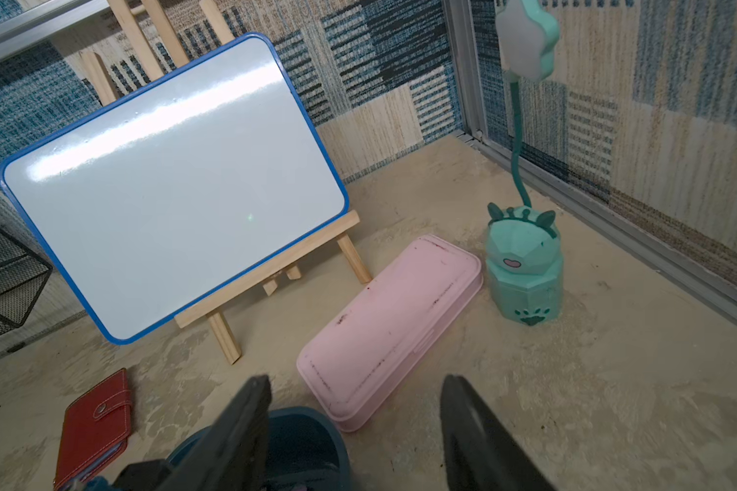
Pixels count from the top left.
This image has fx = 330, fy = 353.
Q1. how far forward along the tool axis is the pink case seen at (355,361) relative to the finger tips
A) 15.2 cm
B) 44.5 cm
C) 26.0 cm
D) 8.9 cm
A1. A)

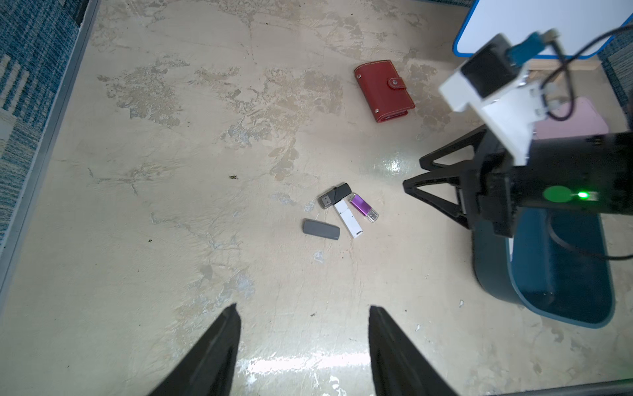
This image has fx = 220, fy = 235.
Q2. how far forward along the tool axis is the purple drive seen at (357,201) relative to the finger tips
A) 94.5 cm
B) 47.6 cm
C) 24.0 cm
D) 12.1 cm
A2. C)

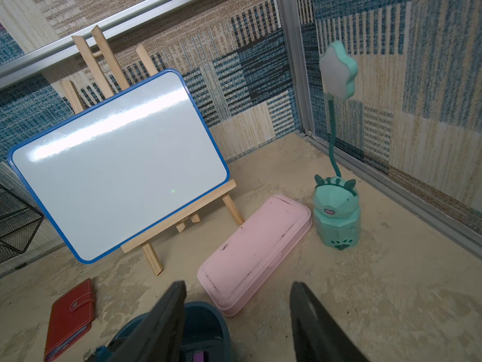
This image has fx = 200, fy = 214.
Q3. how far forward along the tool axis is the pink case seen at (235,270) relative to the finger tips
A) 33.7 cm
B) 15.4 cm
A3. B)

